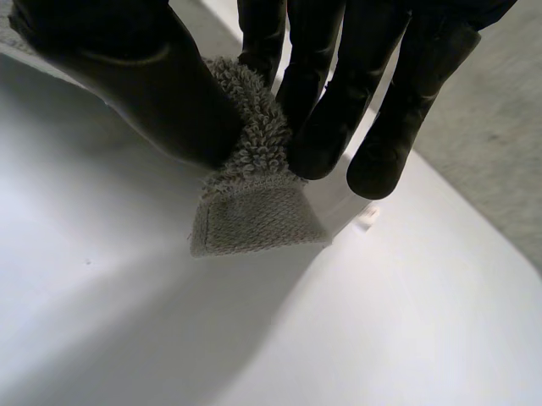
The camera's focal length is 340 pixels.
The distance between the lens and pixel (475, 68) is 22 inches.
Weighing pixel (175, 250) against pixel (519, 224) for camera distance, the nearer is pixel (175, 250).
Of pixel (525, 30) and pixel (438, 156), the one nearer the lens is pixel (525, 30).
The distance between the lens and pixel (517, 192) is 22 inches.
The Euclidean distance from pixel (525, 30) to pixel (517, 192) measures 10 inches.
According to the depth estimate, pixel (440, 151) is 25 inches from the camera.
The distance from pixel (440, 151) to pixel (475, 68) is 6 inches.
